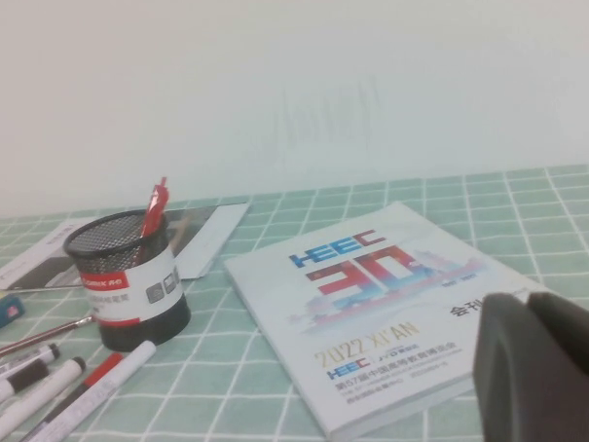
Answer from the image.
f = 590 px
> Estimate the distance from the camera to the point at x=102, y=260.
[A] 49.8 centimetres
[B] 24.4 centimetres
A
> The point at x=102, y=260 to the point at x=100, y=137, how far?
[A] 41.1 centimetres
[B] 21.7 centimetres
A
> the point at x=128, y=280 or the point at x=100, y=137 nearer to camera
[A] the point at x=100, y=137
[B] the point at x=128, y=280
B
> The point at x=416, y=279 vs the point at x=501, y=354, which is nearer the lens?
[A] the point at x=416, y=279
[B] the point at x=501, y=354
B
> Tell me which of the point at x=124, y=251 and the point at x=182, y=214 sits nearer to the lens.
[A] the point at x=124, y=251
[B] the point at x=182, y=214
A
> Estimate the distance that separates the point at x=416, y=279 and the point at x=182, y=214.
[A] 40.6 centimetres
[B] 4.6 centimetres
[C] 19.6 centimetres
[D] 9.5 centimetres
A
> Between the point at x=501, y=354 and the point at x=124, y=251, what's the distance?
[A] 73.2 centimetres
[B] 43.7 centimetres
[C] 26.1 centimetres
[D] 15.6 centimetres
B
